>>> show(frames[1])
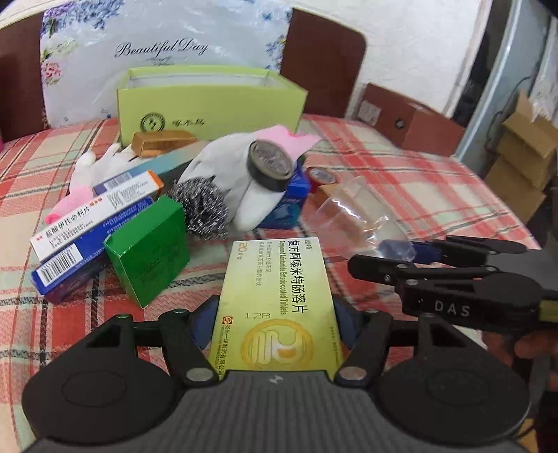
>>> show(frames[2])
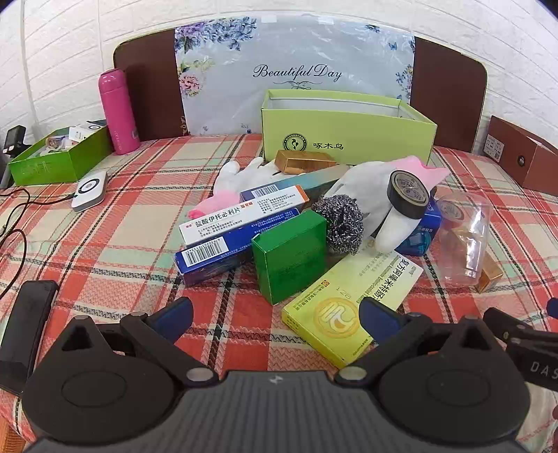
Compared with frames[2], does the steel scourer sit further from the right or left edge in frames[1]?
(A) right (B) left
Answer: A
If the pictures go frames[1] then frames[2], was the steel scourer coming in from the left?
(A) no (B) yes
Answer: B
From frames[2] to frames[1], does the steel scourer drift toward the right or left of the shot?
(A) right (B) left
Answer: B
